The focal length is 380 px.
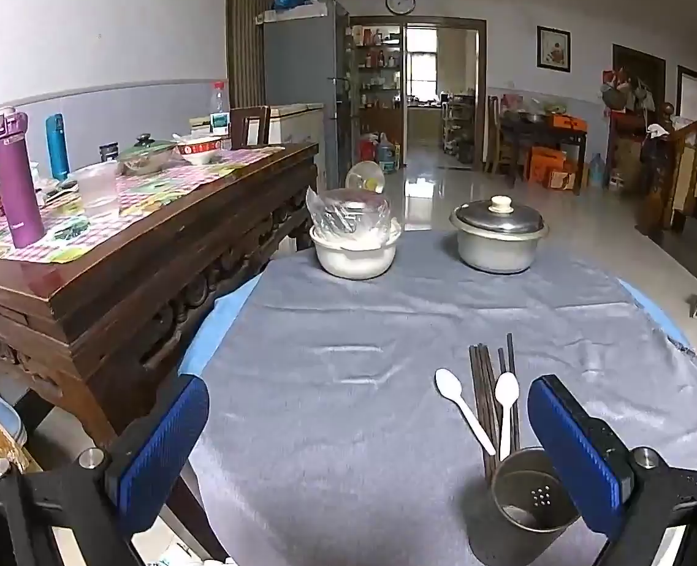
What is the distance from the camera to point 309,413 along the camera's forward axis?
17.09 inches

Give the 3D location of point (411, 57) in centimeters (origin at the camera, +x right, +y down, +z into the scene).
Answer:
(80.6, -298.6, 430.6)

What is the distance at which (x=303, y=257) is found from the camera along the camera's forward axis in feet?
2.70

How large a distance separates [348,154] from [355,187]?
0.92 metres

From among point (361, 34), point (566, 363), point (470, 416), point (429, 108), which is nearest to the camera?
point (470, 416)

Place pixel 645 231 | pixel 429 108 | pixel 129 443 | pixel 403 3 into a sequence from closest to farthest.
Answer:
pixel 129 443, pixel 645 231, pixel 403 3, pixel 429 108

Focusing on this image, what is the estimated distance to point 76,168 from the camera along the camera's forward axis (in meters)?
1.20

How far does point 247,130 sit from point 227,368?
4.246 feet

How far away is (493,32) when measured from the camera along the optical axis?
3.67m

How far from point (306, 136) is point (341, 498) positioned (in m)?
2.27

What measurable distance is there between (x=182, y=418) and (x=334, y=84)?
313.5cm

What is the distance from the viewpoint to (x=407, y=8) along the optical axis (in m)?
3.74

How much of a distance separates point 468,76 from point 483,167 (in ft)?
4.14

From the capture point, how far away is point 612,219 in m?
2.90

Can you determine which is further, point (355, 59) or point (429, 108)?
point (429, 108)

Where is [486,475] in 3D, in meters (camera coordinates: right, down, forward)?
(0.141, 0.203, 0.338)

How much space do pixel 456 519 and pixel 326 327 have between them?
36.1 centimetres

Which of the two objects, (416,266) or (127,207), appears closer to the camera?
(127,207)

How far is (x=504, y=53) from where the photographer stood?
3771 mm

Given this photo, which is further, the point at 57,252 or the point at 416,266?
the point at 416,266

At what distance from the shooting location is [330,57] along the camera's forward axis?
265.5 centimetres

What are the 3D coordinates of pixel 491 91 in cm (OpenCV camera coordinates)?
(178.8, -240.4, 404.3)

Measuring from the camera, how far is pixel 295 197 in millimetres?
1021
